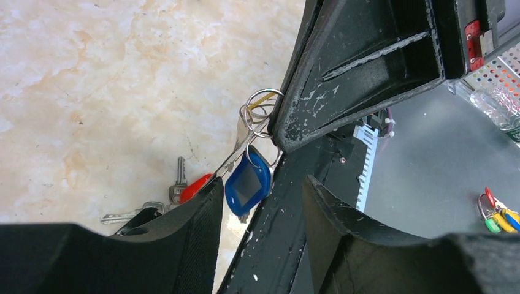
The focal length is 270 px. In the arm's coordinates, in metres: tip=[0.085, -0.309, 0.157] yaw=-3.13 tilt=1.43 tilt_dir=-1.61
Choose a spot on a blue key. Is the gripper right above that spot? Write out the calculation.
Blue key: pixel (249, 180)
Spot straight below the gripper: (264, 181)
Offset right in the image: about -0.015 m
Offset up in the image: about -0.011 m
Image right, in the arm's axes = (cos(yaw), sin(yaw)) = (cos(-3.13), sin(-3.13)) = (-1.000, -0.012)
Image up, in the arm's axes = (-sin(yaw), cos(yaw)) = (0.012, -1.000)
Move = offset right * image right + offset up * image up = -0.015 * (-1.000, -0.012) + (-0.011) * (0.012, -1.000) = (0.015, 0.011) m
Goal = tip + move = (0.085, -0.309) + (0.015, 0.011) = (0.100, -0.298) m
Length of the move = sqrt(0.015^2 + 0.011^2) = 0.019 m
Lined up (within 0.02 m)? 0.019 < 0.02, so yes
